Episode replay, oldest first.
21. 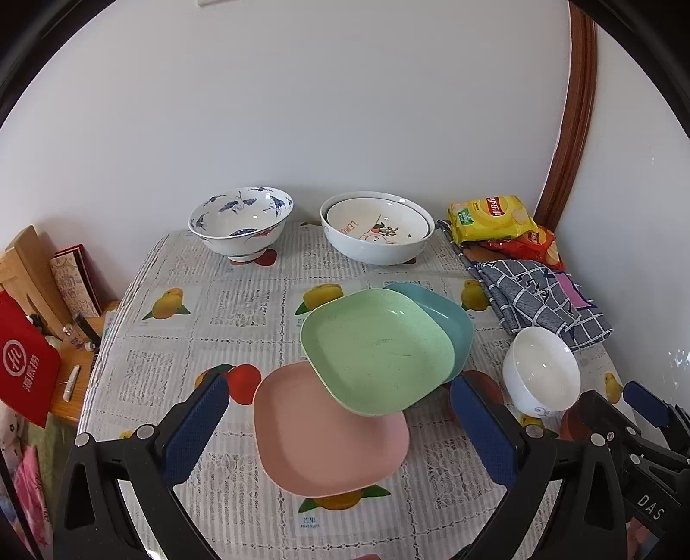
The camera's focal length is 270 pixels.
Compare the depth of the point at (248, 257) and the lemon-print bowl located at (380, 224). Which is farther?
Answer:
My answer is the lemon-print bowl located at (380, 224).
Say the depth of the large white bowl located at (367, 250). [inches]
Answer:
15.0 inches from the camera.
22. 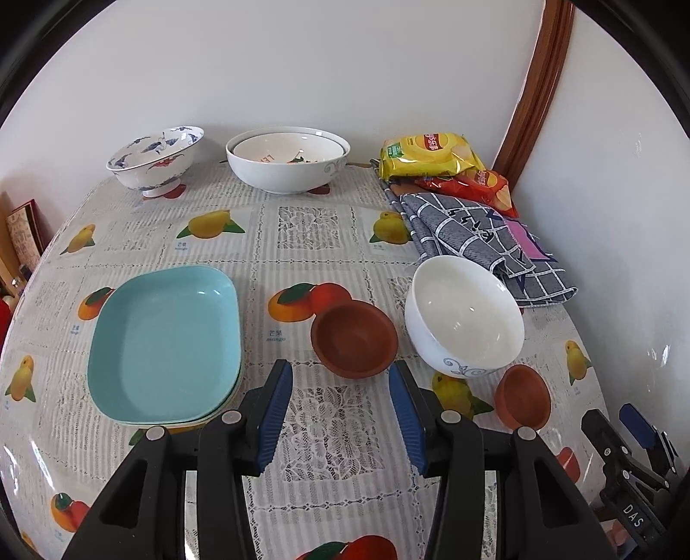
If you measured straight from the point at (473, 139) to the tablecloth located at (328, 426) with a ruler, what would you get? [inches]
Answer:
The distance is about 26.1 inches.
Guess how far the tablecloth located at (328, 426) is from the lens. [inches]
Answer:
The tablecloth located at (328, 426) sits about 7.5 inches away.
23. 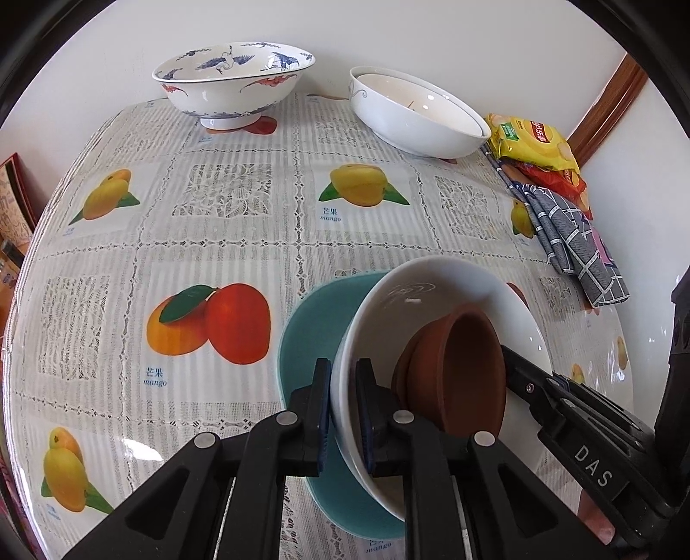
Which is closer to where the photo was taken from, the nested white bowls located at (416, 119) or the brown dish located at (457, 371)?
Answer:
Going with the brown dish.
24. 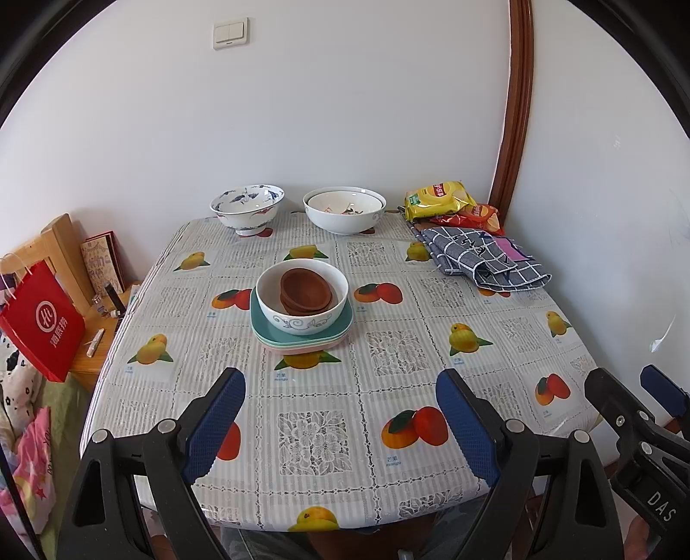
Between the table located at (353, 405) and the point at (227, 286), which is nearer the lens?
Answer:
The table located at (353, 405) is the nearer one.
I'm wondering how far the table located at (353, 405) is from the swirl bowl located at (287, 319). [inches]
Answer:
It comes to 5.2 inches.
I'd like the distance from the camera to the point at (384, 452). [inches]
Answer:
The point at (384, 452) sits about 10.3 inches away.
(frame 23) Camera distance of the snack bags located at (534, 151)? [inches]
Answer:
It's about 11.9 inches away.
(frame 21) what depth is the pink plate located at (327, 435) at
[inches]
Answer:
The camera is 9.6 inches from the pink plate located at (327, 435).
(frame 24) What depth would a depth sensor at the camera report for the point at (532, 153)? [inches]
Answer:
Its depth is about 21.7 inches.
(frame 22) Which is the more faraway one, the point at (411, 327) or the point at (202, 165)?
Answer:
Looks like the point at (202, 165).
